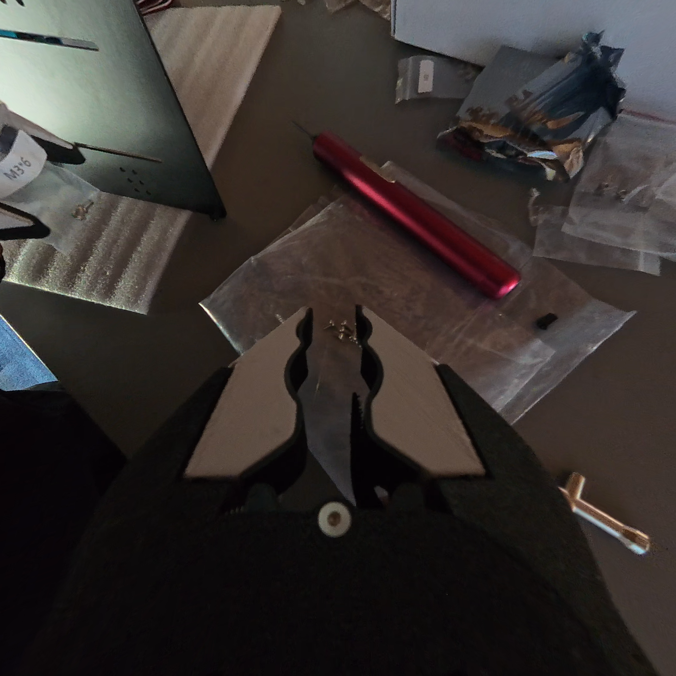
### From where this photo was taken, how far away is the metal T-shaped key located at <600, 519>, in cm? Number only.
13

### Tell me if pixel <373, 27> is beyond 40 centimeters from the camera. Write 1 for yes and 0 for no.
0

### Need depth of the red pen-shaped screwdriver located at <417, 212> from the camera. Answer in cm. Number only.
17

